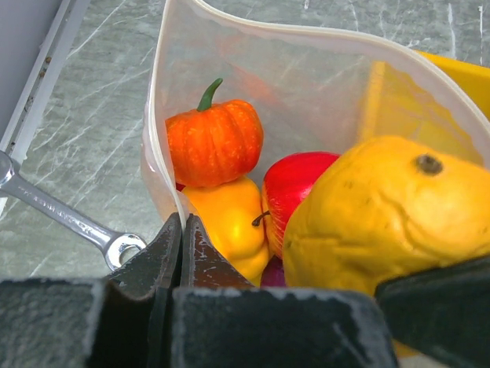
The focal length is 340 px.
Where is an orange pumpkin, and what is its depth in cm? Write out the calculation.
Location: (215, 132)
Opposite edges: (187, 110), (240, 176)
Span in the image = sqrt((240 - 187)^2 + (176 - 110)^2) = 85 px
Actual span: about 5.9 cm
Distance from the camera = focal length * actual span / span in the image = 340 * 5.9 / 85 = 23.6 cm
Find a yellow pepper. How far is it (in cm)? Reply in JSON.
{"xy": [226, 203], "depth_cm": 24.2}
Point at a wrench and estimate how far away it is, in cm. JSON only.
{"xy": [2, 182], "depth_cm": 36.7}
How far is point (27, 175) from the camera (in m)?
0.373
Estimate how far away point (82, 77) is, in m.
0.408
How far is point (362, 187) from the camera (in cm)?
10.5
